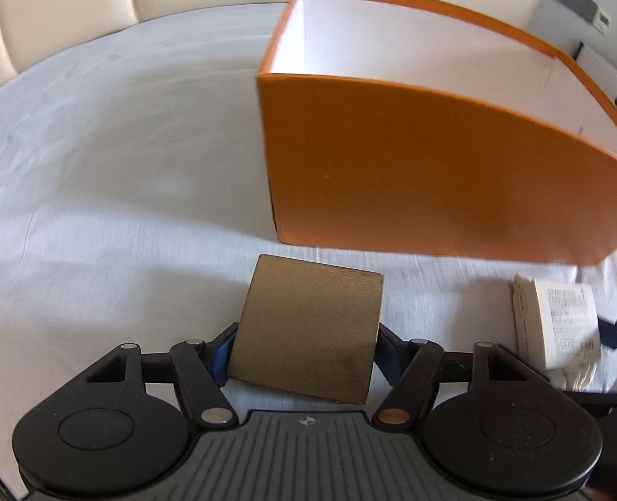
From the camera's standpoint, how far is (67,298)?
156 millimetres

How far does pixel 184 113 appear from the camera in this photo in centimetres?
25.6

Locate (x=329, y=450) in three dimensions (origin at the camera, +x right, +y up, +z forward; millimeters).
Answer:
(4, -39, 50)

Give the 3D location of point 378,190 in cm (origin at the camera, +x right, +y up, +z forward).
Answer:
(3.3, 2.8, 13.8)

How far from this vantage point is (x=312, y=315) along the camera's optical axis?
0.118m

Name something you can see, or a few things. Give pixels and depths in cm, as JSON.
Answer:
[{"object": "flat gold box", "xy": [309, 330], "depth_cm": 11.6}, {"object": "white cloth", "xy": [102, 168], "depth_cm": 21.9}, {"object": "open orange box", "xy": [426, 181], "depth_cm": 12.9}]

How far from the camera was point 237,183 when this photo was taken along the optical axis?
0.208m

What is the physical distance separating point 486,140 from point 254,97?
0.233 m

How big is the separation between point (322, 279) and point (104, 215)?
18.0 cm

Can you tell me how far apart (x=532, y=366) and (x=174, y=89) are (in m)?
0.410

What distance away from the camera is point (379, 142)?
0.372ft

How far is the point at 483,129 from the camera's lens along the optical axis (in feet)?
0.322

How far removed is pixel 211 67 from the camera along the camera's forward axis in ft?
1.014

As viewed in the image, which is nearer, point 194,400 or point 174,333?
point 194,400

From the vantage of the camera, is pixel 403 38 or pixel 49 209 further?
pixel 403 38

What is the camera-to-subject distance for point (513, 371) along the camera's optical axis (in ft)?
0.236

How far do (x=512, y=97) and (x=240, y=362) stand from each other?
38.4 cm

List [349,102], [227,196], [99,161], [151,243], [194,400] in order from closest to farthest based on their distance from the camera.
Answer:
[194,400]
[349,102]
[151,243]
[227,196]
[99,161]
